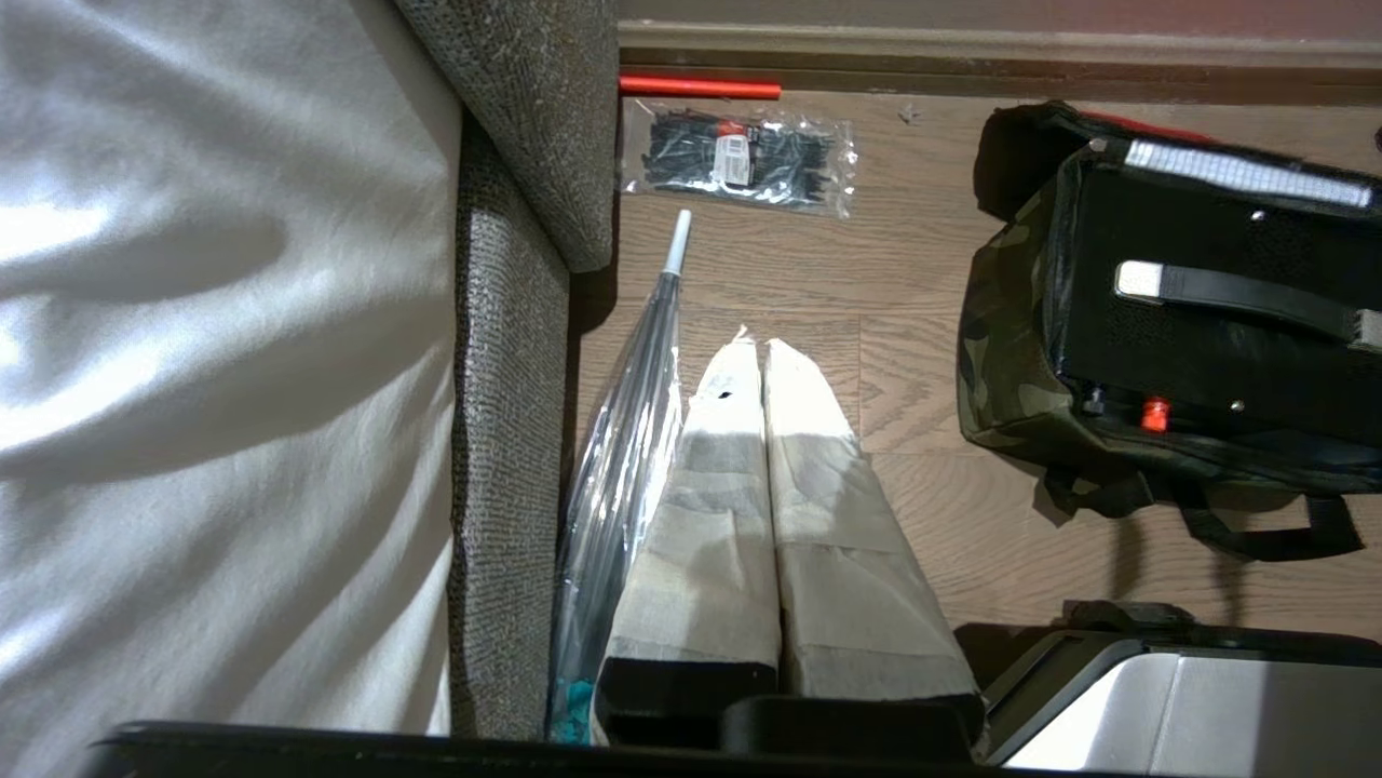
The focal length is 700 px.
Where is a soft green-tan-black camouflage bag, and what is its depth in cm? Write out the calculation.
Pixel: (1168, 371)
Edge pixels: (1135, 509), (1221, 144)
Size in the image = sqrt((1221 - 1135)**2 + (509 - 144)**2) = 375 px
Real size ~ 28.7 cm
Depth = focal length * real size / size in the image = 700 * 28.7 / 375 = 53.6 cm
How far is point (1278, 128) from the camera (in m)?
0.698
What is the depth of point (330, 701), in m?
0.227
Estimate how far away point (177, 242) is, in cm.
16.1
